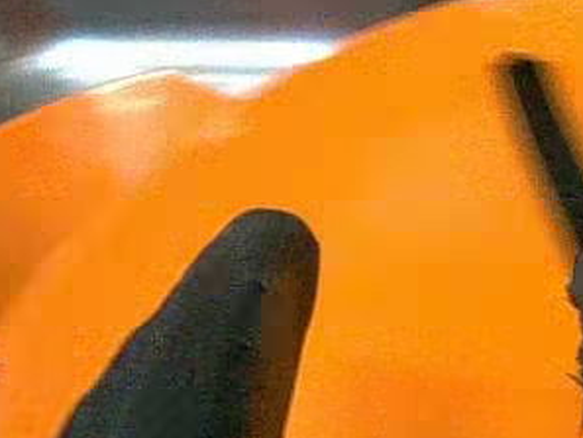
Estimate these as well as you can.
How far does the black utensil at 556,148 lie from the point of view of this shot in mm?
Approximately 192 millimetres
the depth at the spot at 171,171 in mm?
Approximately 191 millimetres
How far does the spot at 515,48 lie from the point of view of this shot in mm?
Approximately 216 millimetres
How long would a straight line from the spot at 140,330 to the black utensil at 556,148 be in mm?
Approximately 142 millimetres
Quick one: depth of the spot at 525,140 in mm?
Approximately 195 millimetres
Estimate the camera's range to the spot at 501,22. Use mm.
Approximately 220 millimetres
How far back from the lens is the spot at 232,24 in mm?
Approximately 509 millimetres
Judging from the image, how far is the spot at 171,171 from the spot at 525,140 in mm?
Approximately 88 millimetres
